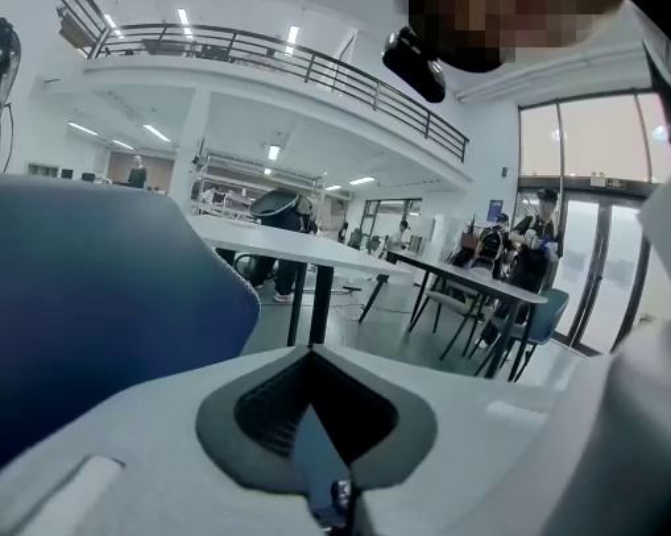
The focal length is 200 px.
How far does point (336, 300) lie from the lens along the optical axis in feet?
7.754

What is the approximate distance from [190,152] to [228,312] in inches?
114.50

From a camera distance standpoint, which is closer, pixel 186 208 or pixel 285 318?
pixel 285 318

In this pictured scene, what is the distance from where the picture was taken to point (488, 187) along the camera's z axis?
356.0 cm

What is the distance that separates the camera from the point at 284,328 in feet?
4.778

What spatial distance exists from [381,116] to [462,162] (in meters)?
2.552

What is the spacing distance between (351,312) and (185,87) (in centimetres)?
375.3

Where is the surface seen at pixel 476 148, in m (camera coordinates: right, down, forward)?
(3.392, -2.709, 3.716)

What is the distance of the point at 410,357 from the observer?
5.100 feet

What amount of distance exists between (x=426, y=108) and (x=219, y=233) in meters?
4.764

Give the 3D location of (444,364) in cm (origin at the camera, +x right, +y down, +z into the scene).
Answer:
(93.0, 82.1, 153.2)

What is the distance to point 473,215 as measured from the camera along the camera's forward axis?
3519 millimetres

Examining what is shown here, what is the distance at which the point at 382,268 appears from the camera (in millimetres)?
525

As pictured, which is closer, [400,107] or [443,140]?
[400,107]

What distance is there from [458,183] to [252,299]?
15.983ft

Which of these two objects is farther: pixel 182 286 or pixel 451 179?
pixel 451 179

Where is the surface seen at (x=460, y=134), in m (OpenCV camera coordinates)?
(3.033, -3.033, 3.725)

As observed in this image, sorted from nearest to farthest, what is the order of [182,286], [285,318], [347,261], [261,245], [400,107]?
[182,286] → [261,245] → [347,261] → [285,318] → [400,107]

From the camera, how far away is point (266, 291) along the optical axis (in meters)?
2.029

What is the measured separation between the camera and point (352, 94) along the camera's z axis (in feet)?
8.834

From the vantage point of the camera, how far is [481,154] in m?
3.630

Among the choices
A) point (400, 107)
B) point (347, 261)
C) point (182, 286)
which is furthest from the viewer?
point (400, 107)

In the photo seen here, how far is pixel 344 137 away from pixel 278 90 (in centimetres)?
135.9
